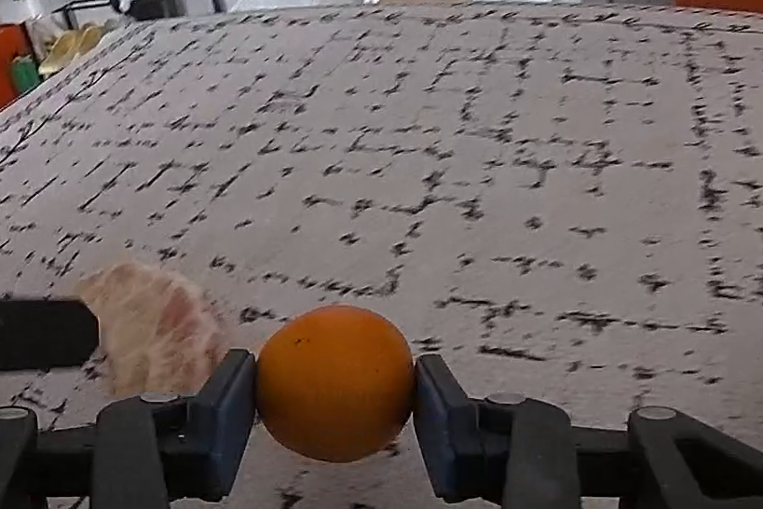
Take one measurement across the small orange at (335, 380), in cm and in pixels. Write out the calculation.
Real size ≈ 3.0 cm
Endpoints: (335, 305), (335, 461)
Size in the image = 461 - 305 = 156 px
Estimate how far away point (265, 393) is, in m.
0.124
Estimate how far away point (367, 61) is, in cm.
39.7
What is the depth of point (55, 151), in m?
0.377
